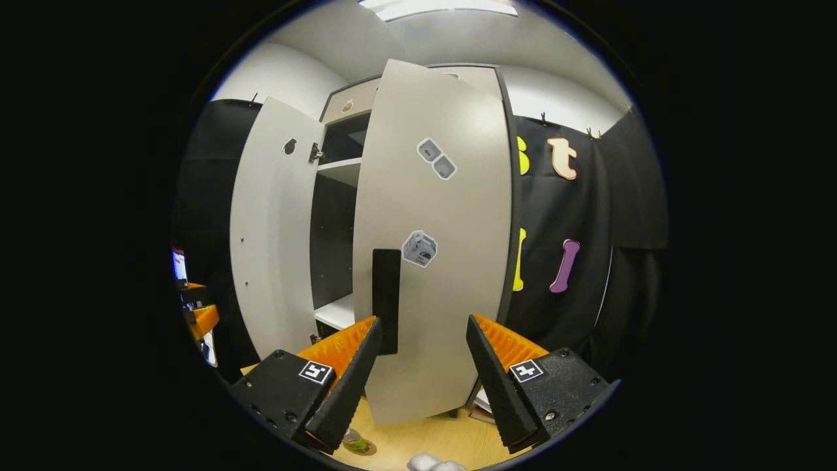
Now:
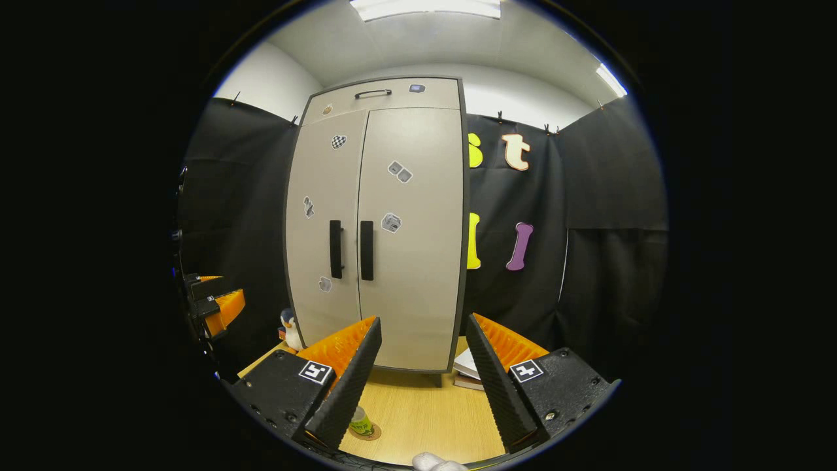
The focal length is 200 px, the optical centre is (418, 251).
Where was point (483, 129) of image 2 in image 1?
[528, 132]
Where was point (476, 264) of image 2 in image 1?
[519, 286]
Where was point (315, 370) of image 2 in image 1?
on the gripper
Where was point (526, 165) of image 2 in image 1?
[573, 173]
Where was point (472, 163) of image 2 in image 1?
[521, 169]
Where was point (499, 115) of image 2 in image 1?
[543, 117]
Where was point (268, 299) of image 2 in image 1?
hidden
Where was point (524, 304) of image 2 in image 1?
[560, 328]
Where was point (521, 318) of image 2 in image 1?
[555, 343]
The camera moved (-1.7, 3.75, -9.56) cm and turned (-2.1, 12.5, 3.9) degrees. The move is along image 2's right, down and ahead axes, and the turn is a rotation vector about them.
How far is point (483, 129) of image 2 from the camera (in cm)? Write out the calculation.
Same point in image 1: (528, 132)
Lens distortion: too large to triangulate
Depth: about 92.0 cm
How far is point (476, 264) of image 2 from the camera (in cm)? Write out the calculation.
Same point in image 1: (519, 286)
Lens distortion: too large to triangulate
Depth: about 103.2 cm
